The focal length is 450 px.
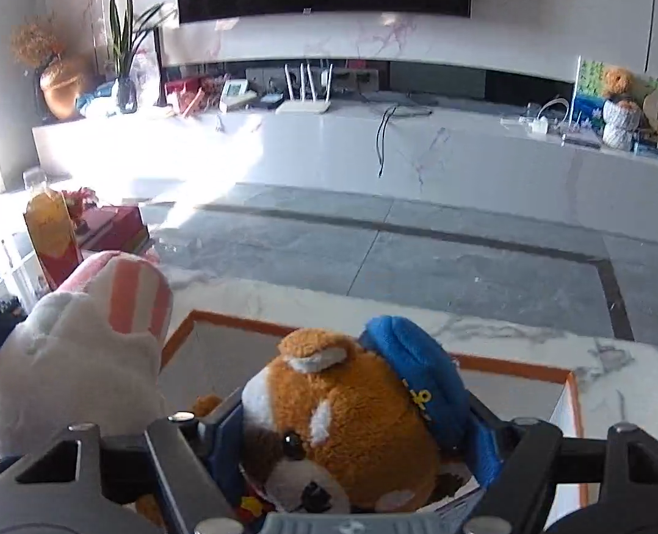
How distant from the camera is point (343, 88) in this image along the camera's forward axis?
1.746 meters

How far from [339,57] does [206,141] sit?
0.646 metres

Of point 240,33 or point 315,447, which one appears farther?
point 240,33

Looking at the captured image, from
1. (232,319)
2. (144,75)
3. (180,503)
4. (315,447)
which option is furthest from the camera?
(144,75)

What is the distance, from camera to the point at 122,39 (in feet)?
5.839

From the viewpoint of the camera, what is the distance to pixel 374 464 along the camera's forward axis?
0.316ft

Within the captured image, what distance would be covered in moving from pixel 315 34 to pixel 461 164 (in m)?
0.790

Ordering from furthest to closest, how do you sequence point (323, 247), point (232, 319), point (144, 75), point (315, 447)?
point (144, 75) → point (323, 247) → point (232, 319) → point (315, 447)

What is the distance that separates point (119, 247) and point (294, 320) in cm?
63.1

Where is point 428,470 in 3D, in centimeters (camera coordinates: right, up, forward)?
(2.4, -4.9, 10.1)

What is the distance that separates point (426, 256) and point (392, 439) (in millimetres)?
1304

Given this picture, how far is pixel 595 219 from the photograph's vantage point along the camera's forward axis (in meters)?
1.458

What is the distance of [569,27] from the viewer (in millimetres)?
1334

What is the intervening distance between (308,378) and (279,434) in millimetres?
16

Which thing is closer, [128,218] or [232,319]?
[232,319]

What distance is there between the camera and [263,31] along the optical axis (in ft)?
5.673

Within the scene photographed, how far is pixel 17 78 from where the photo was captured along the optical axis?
199.9cm

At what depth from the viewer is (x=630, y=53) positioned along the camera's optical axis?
129.3 centimetres

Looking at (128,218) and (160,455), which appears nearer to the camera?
(160,455)

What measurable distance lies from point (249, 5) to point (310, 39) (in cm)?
29.1

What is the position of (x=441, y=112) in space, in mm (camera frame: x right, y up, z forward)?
(419, 593, 1637)

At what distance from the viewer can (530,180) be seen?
147.9 centimetres

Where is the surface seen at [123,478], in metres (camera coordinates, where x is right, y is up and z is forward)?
(-0.041, -0.041, 0.077)
